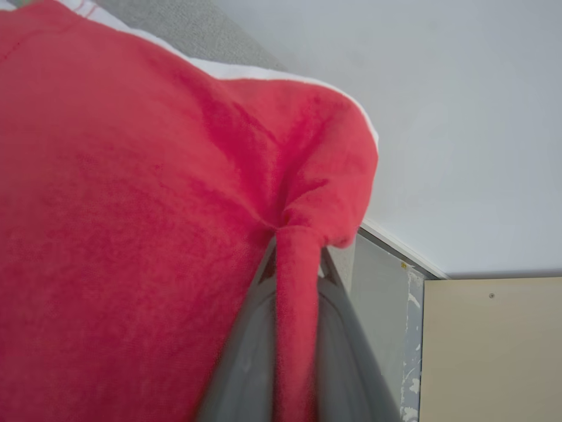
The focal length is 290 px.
estimated depth of the beige panel located at (546, 346): 53.0 cm
closer to camera (the surface at (506, 113) vs the surface at (421, 30)): The surface at (421, 30)
estimated depth of the surface at (208, 48): 18.6 cm
